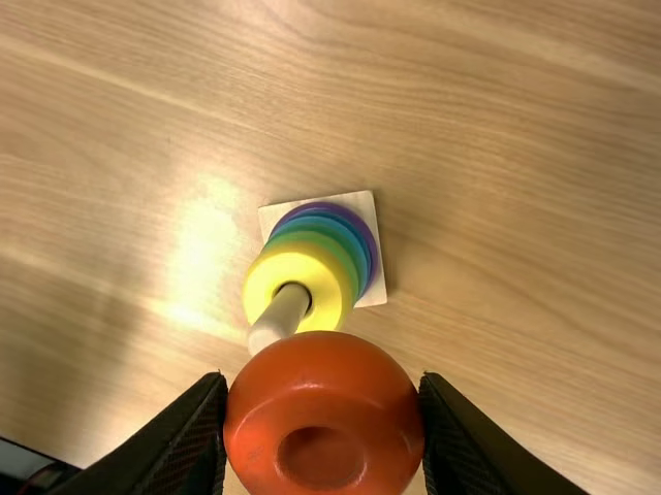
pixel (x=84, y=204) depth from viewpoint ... 325 millimeters.
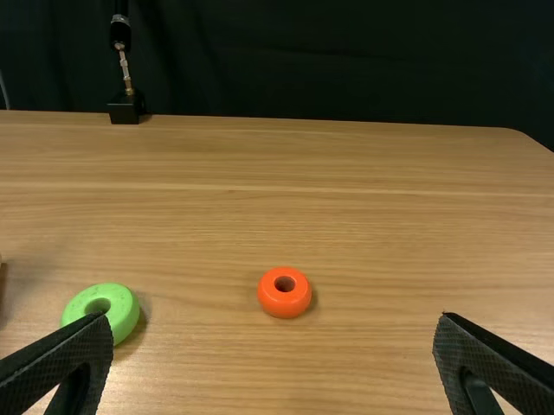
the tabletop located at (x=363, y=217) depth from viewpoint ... 379 millimeters.
